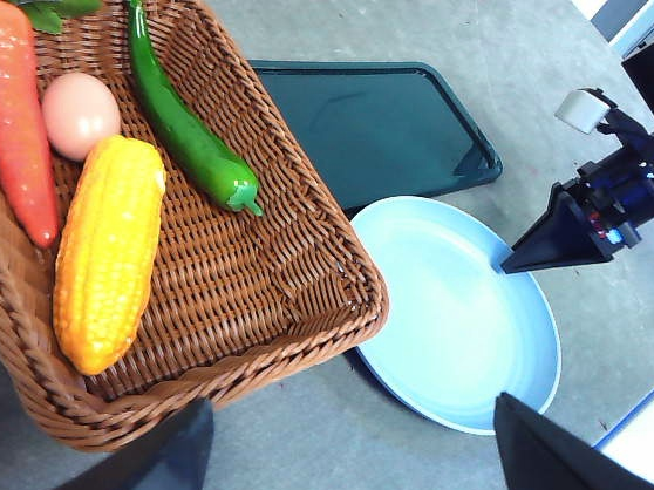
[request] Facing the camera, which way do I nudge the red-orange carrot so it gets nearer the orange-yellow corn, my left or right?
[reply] Left.
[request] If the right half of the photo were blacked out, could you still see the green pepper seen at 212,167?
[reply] Yes.
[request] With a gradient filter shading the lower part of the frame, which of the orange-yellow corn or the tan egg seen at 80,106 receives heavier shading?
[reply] The orange-yellow corn.
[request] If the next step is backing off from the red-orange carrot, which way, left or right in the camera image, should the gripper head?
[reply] Right.
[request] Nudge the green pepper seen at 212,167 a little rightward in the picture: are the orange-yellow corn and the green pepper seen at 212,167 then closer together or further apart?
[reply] Further apart.
